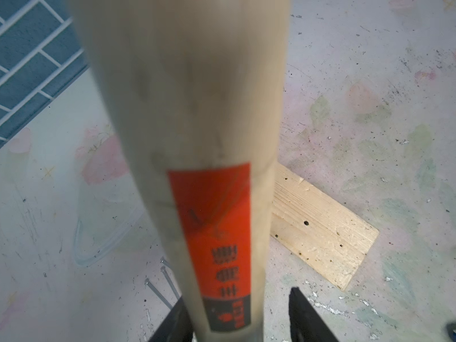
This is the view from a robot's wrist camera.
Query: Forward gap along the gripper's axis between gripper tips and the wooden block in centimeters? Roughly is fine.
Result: It's 12 cm.
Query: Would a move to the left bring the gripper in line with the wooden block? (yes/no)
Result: No.
